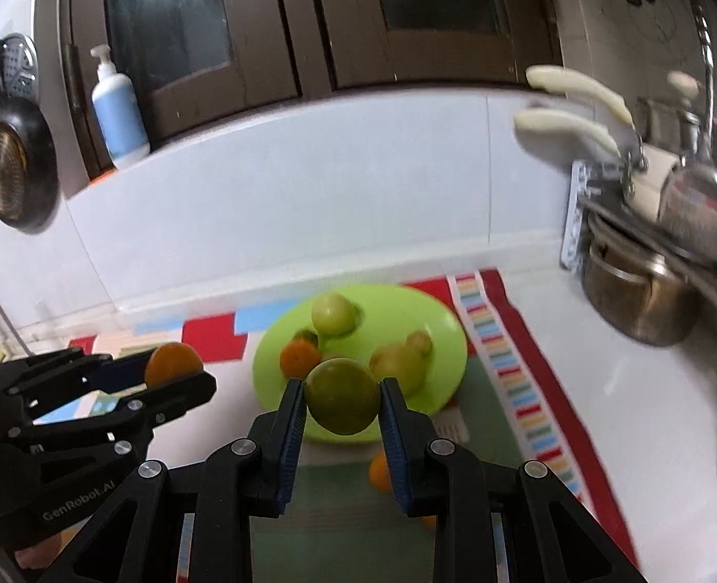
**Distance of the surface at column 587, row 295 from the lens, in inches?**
About 13.9 inches.

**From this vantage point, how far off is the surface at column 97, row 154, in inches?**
Depth: 13.3 inches.

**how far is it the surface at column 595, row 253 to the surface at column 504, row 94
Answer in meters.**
The distance is about 0.223 meters.

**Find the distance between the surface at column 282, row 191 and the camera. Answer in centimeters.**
Roughly 35.2 centimeters from the viewpoint.

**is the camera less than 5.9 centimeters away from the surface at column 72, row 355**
No

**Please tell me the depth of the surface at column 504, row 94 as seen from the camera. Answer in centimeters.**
Somewhere near 30.7 centimeters.

